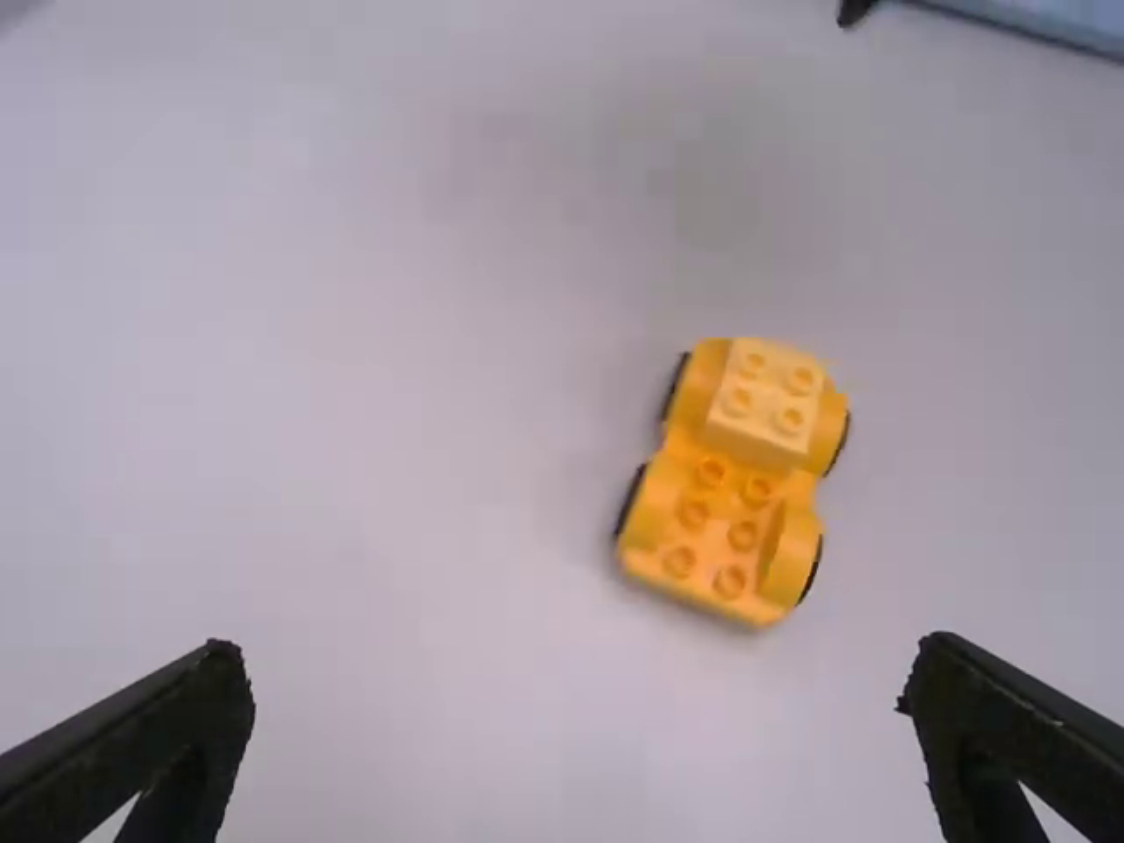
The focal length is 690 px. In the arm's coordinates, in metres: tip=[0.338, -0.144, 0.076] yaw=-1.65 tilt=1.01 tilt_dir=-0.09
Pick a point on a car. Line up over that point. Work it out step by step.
Car: pixel (724, 494)
Going straight down, the gripper lands at: (575, 764)
Error right in the image ≈ 0.046 m
Error up in the image ≈ 0.074 m
Image right, in the arm's axes = (cos(yaw), sin(yaw)) = (cos(-1.65), sin(-1.65)) = (-0.079, -0.997)
Image up, in the arm's axes = (-sin(yaw), cos(yaw)) = (0.997, -0.079)
Move = error right × image right + error up × image up = 0.046 × (-0.079, -0.997) + 0.074 × (0.997, -0.079) = (0.070, -0.052) m
Target = tip + move = (0.338, -0.144) + (0.070, -0.052) = (0.408, -0.196) m
Length of the move = √(0.070² + (-0.052)²) = 0.087 m
Lined up already (within 0.02 m)? 0.087 ≥ 0.02, so no
